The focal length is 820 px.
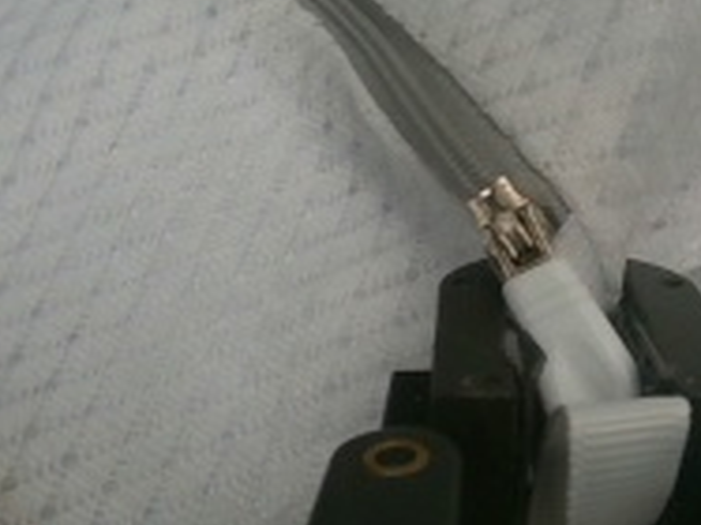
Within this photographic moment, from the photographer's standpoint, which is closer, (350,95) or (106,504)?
(106,504)

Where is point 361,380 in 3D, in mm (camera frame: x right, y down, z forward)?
(2, 16, 114)

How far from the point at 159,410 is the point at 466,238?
0.049 m

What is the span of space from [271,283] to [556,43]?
60 mm

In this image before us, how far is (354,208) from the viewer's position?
130 millimetres

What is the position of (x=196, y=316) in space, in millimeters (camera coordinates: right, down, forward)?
(-22, 8, 125)

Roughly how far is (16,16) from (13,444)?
0.077m

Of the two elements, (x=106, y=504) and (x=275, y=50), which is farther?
(x=275, y=50)

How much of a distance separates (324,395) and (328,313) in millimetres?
13

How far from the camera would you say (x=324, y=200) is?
0.132 metres

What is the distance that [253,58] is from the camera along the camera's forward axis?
14.7cm

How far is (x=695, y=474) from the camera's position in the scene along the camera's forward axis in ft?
0.230

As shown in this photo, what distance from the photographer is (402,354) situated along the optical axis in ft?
0.377

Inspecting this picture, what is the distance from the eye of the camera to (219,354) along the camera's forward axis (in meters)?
0.121

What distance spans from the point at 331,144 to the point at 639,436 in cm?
8.0

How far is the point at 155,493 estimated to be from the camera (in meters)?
0.109

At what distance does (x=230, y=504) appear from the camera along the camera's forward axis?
0.107m

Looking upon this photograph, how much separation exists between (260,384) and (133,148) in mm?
49

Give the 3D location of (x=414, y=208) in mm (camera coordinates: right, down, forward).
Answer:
(10, -8, 126)

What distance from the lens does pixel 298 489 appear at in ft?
0.350
